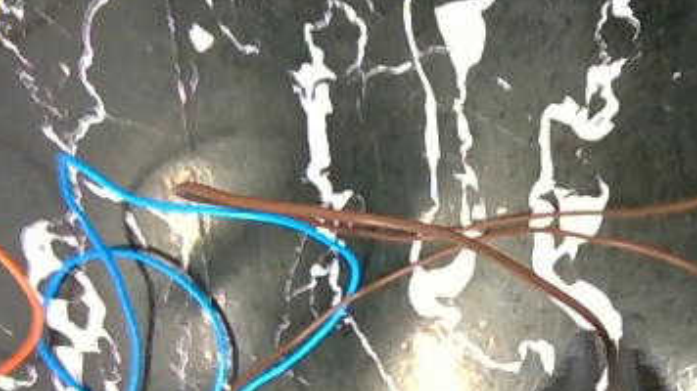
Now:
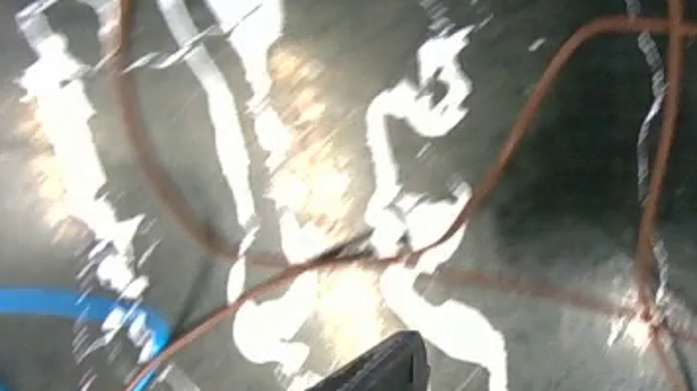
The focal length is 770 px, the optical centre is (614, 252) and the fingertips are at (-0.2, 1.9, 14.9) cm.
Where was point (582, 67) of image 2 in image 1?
out of view
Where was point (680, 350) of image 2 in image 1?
out of view
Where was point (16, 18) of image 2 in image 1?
[304, 31]
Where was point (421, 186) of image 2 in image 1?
[574, 180]
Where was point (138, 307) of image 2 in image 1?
[338, 261]
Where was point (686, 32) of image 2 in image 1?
out of view
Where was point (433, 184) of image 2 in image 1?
[583, 179]
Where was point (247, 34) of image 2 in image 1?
[461, 53]
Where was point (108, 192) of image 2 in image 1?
[330, 171]
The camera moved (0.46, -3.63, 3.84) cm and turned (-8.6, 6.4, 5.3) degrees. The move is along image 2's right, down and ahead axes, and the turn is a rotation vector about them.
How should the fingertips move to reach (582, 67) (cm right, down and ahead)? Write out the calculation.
Match in image 1: out of view, so can't triangulate
Depth: about 16.7 cm
Right of the camera = (x - centre x) * depth / focal length = (582 - 614) * 16.7 / 770 = -0.7 cm
Down from the camera = (y - centre y) * depth / focal length = (67 - 252) * 16.7 / 770 = -4.0 cm
From the fingertips = (right, down, depth) - fingertips = (-0.7, -4.0, 16.7) - (-0.2, 1.9, 14.9) = (-0.5, -5.9, 1.8) cm
Between the fingers? no
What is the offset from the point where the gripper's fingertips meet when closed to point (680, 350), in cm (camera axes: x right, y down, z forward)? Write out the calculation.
Match in image 1: out of view, so can't triangulate
Depth: about 19.2 cm
Right of the camera = (x - centre x) * depth / focal length = (680 - 614) * 19.2 / 770 = 1.6 cm
Down from the camera = (y - centre y) * depth / focal length = (350 - 252) * 19.2 / 770 = 2.4 cm
From the fingertips = (right, down, depth) - fingertips = (1.6, 2.4, 19.2) - (-0.2, 1.9, 14.9) = (1.8, 0.5, 4.3) cm
Between the fingers? no
